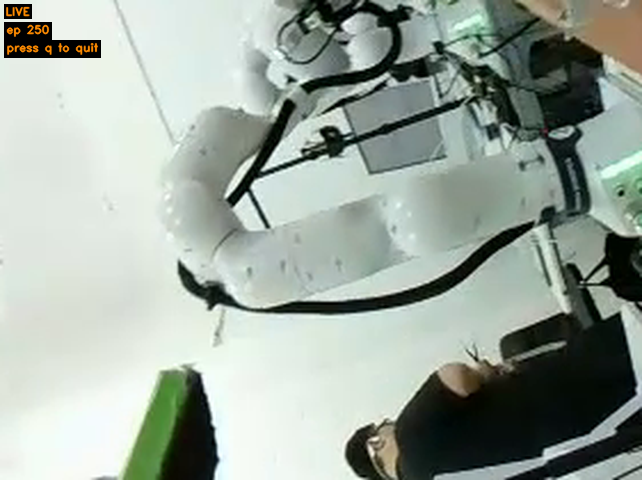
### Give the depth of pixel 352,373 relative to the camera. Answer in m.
Approximately 4.22 m.

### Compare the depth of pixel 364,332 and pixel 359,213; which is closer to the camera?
Pixel 359,213.

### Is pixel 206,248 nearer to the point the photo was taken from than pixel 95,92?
Yep.

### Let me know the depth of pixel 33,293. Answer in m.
Approximately 5.33 m.

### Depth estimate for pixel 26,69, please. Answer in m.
Approximately 4.86 m.

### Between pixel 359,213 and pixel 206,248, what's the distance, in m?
Approximately 0.22 m.

